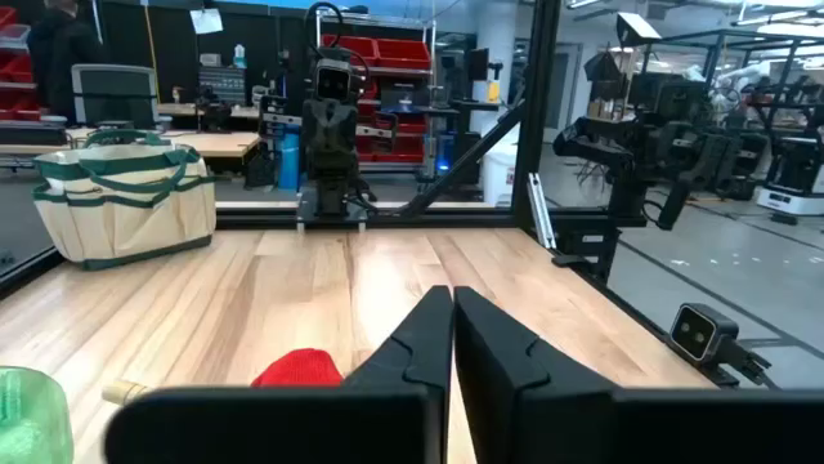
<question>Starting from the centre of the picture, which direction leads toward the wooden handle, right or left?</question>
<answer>Left.</answer>
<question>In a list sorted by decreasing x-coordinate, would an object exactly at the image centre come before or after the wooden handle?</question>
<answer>Before.</answer>
